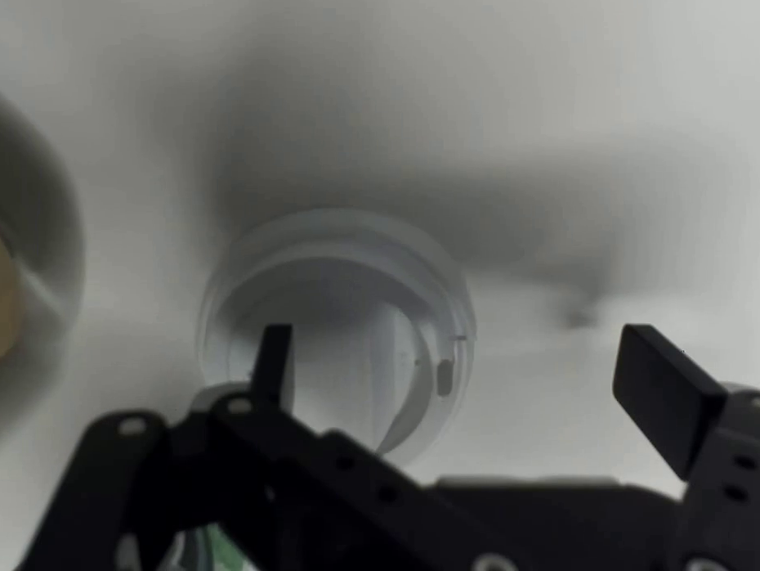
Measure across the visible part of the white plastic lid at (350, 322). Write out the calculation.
Physical size: about 7.9 cm
Edges: (219, 268), (469, 371)
Apparent size = sqrt((469 - 219)^2 + (371 - 268)^2) = 270 px
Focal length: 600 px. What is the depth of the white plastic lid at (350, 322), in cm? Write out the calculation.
Depth = focal length * physical size / apparent size = 600 * 7.9 / 270 = 17.6 cm
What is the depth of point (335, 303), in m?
0.170
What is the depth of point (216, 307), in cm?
17.3
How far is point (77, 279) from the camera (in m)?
0.186
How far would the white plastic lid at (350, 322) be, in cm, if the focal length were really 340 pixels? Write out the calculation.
Depth = focal length * physical size / apparent size = 340 * 7.9 / 270 = 9.9 cm
